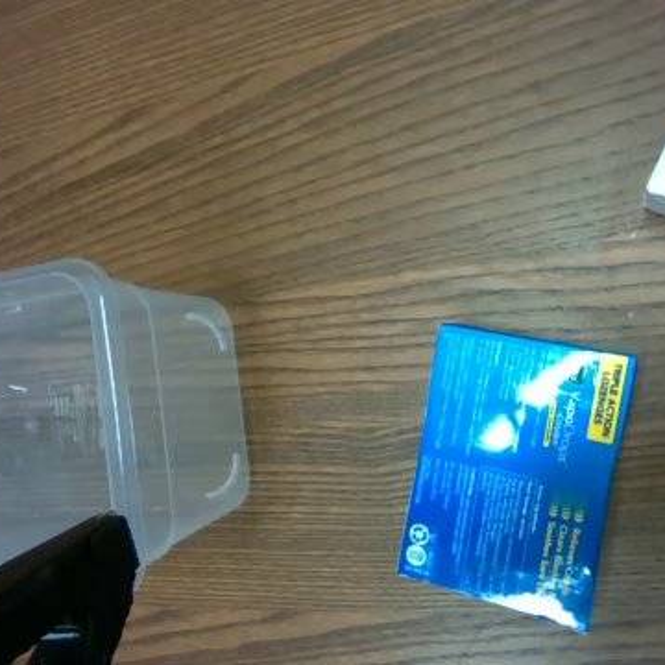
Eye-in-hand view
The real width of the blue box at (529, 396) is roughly 7.8 cm.
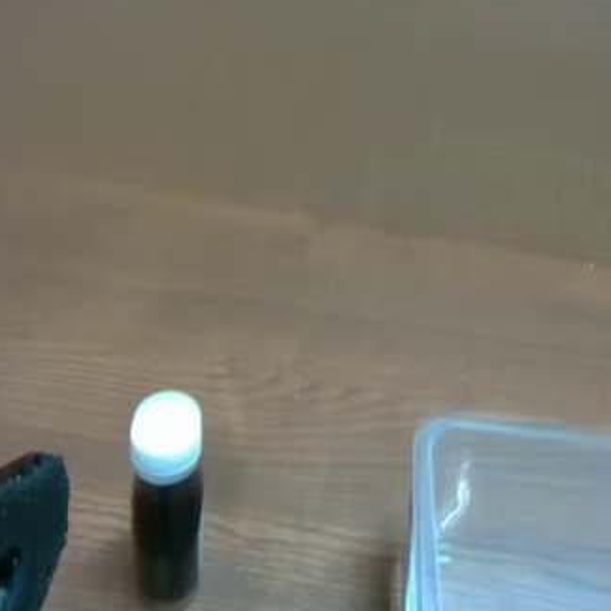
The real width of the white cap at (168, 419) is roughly 2.9 cm.
